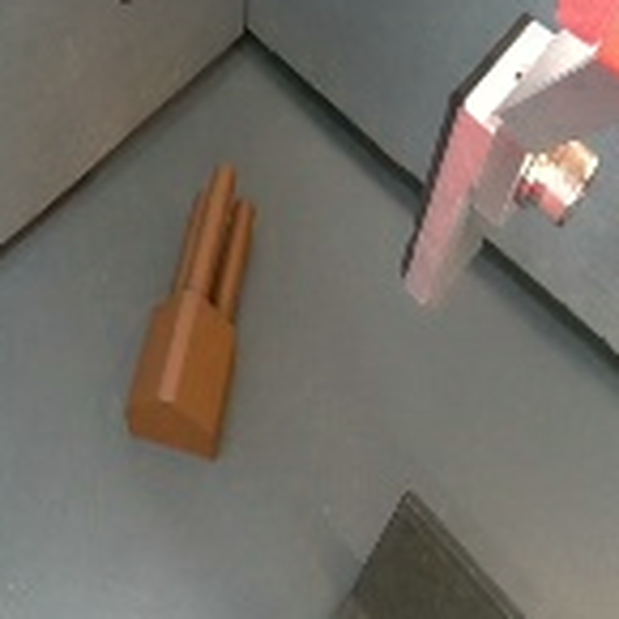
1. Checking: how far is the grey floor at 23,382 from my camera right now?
30.1cm
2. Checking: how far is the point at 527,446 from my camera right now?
31.5cm
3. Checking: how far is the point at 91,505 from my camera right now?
28.3cm
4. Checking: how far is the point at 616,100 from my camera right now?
9.2cm
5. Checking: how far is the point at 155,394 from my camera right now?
26.7cm
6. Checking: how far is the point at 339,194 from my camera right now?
36.4cm
